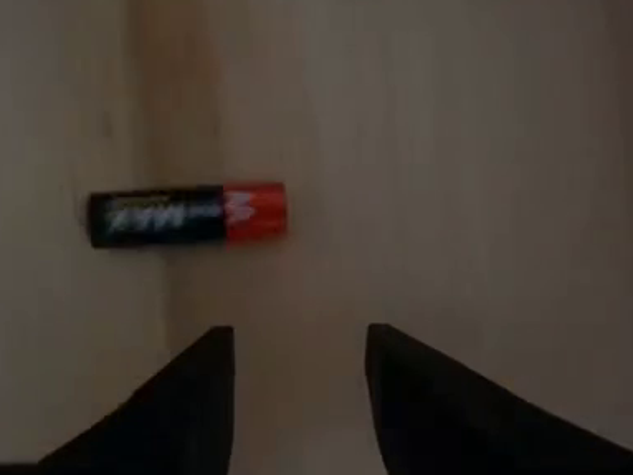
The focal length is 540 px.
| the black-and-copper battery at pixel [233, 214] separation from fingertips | 4 cm |
